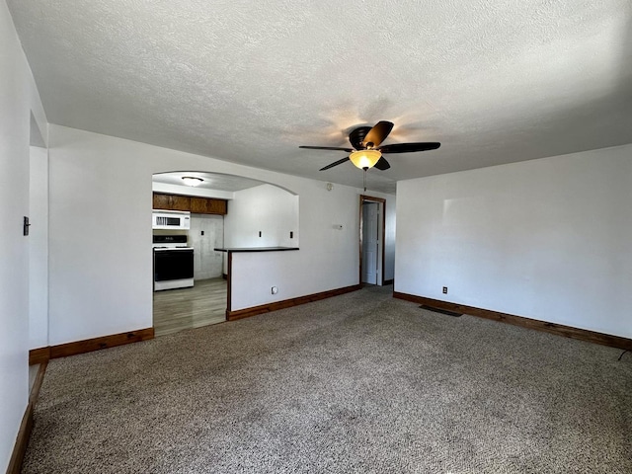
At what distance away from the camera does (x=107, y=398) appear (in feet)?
6.72

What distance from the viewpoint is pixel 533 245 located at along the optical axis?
3.76m

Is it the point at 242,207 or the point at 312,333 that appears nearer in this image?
the point at 312,333

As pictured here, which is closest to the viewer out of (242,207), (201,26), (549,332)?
(201,26)

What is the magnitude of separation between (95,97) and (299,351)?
2.95 metres

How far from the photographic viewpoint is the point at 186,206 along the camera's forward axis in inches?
251

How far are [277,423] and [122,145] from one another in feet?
10.9

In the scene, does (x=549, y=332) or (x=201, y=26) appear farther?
(x=549, y=332)

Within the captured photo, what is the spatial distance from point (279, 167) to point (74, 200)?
2.54m

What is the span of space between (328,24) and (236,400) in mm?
2527

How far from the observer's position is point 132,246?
3152 millimetres

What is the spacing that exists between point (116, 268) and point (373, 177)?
4135 mm

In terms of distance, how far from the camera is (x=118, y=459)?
4.88ft

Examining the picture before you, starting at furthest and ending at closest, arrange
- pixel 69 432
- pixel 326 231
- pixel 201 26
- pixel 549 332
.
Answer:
pixel 326 231 > pixel 549 332 > pixel 69 432 > pixel 201 26

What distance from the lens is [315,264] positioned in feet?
16.9

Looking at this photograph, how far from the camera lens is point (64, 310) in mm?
2756

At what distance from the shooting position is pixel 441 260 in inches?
185

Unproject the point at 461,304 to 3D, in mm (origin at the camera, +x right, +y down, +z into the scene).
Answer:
(2443, 1134, 4441)

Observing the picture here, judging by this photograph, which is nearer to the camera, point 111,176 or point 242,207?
point 111,176

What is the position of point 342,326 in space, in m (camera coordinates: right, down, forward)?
(0.36, 1.24, 3.68)

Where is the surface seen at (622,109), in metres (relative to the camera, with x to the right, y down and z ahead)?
(2.57, -1.07, 2.22)

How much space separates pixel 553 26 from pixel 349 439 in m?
2.57

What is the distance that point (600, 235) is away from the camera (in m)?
3.27
